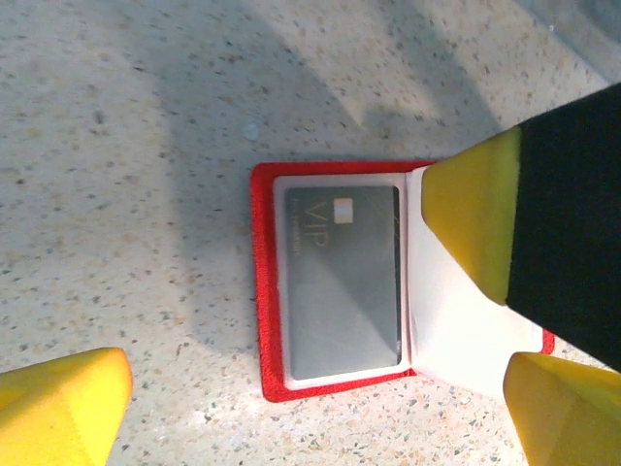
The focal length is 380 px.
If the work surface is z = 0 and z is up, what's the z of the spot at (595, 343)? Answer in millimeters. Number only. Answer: 121
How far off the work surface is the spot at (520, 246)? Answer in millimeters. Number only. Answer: 113
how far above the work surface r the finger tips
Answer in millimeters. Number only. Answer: 86
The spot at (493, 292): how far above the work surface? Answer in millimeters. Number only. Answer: 107
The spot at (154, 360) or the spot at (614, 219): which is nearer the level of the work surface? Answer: spot at (154, 360)
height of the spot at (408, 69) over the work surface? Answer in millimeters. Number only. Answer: 0
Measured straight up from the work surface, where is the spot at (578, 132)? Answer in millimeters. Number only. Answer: 122
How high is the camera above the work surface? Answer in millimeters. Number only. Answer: 175
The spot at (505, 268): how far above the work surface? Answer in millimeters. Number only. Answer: 109
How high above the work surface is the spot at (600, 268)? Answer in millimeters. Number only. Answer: 123
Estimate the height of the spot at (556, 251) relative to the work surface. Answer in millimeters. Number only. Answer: 118
